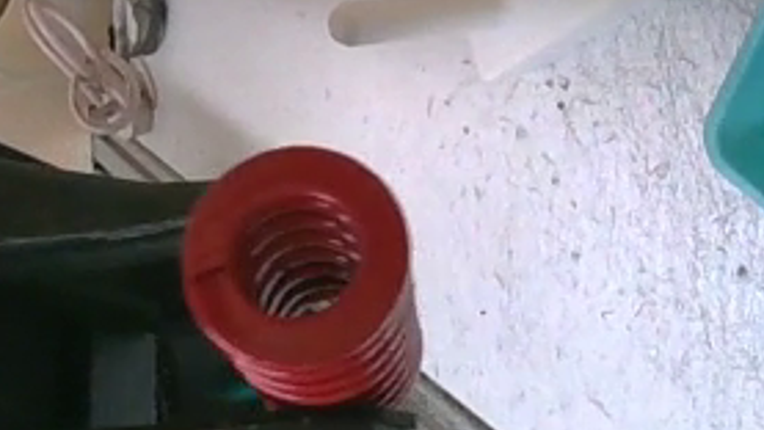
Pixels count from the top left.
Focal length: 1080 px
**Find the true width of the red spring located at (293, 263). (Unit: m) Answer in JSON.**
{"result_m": 0.031}

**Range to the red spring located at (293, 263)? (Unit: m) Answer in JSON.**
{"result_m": 0.156}

